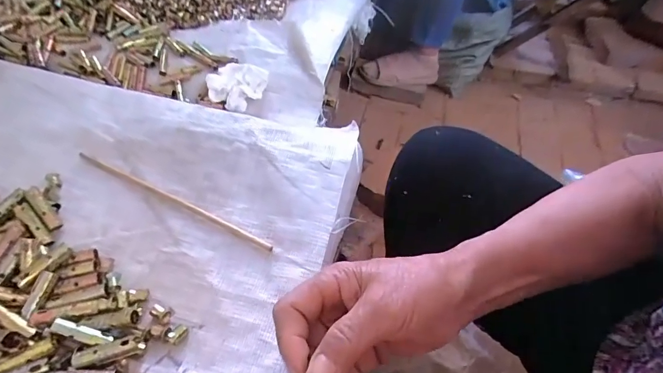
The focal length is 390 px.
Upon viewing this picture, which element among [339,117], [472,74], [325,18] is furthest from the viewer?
[472,74]

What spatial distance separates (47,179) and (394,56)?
3.335 feet

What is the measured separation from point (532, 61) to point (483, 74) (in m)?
0.202

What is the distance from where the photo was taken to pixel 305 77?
1.587ft

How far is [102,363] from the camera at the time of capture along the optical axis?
260 mm

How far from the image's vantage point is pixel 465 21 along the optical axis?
4.115 feet

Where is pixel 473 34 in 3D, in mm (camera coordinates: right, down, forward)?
(454, -489, 1265)

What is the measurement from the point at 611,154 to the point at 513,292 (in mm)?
1389

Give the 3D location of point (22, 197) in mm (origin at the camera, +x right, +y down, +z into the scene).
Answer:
(-258, 9, 330)

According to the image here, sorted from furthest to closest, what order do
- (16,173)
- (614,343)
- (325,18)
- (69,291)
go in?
(325,18), (16,173), (614,343), (69,291)

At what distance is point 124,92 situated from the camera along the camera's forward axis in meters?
0.441

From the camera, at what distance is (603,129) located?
4.417 feet

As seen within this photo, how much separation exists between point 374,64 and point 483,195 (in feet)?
2.753

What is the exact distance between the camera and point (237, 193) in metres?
0.365

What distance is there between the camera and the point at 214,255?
33.3cm

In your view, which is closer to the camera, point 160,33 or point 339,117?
point 160,33

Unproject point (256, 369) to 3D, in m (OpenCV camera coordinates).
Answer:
(-0.052, 0.128, 0.277)

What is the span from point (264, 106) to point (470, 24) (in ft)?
3.366

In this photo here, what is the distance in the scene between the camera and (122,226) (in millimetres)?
345

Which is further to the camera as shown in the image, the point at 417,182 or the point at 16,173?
the point at 417,182

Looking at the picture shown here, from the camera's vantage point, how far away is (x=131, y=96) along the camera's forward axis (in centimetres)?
43.5

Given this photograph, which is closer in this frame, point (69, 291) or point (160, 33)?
point (69, 291)

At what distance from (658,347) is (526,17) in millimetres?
1518
